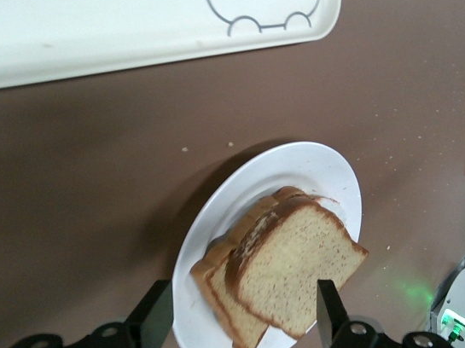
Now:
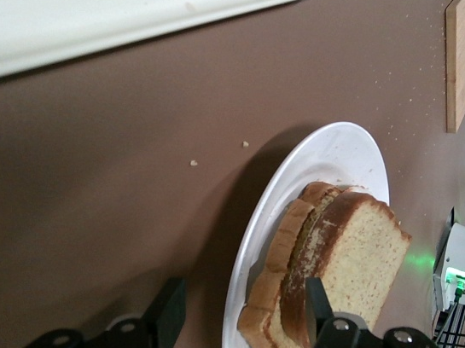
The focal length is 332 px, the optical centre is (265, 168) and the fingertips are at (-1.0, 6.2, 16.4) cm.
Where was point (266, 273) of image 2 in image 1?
[225, 243]
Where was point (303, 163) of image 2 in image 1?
[273, 168]
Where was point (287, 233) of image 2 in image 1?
[250, 218]
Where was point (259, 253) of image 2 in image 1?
[227, 229]
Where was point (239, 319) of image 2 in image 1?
[193, 267]
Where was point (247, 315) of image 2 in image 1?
[199, 266]
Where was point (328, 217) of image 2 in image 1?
[275, 211]
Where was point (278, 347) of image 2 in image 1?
[218, 297]
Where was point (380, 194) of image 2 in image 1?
[350, 211]
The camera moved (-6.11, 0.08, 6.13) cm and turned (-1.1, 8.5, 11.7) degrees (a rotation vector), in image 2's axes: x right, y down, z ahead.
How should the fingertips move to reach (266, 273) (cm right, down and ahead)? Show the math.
Match in image 1: (225, 243)
Lens distortion: small
Without the rotation = (225, 243) rotated by (1.1, -8.5, -11.7) degrees = (190, 250)
Disparity in x = 190 - 266 = -76 px
Pixels from centre = 190 - 265 = -75 px
Depth = (focal length * move right - pixels from centre * move ahead) / disparity = (332 * (-6.11) - (-75) * 6.13) / (-76) = (-2028.52 - (-459.75)) / (-76) = -1568.77 / (-76) = 20.6 cm
Right of the camera = (x - centre x) * depth / focal length = (266 - 265) * 20.6 / 332 = 0.1 cm
Down from the camera = (y - centre y) * depth / focal length = (273 - 168) * 20.6 / 332 = 6.5 cm
From the fingertips = (right, down, depth) - fingertips = (0.1, 6.5, 20.6) - (-1.0, 6.2, 16.4) = (1.1, 0.3, 4.2) cm
If I closed now, would that point be between the fingertips? no
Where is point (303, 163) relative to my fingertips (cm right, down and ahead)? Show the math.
Match in image 1: (273, 168)
Lens distortion: small
Without the rotation = (273, 168) rotated by (1.1, -8.5, -11.7) degrees = (223, 165)
Disparity in x = 223 - 303 = -80 px
Pixels from centre = 223 - 265 = -42 px
Depth = (focal length * move right - pixels from centre * move ahead) / disparity = (332 * (-6.11) - (-42) * 6.13) / (-80) = (-2028.52 - (-257.46)) / (-80) = -1771.06 / (-80) = 22.1 cm
Right of the camera = (x - centre x) * depth / focal length = (303 - 265) * 22.1 / 332 = 2.5 cm
Down from the camera = (y - centre y) * depth / focal length = (163 - 168) * 22.1 / 332 = -0.3 cm
From the fingertips = (right, down, depth) - fingertips = (2.5, -0.3, 22.1) - (-1.0, 6.2, 16.4) = (3.5, -6.5, 5.7) cm
If I closed now, would that point be between the fingertips? no
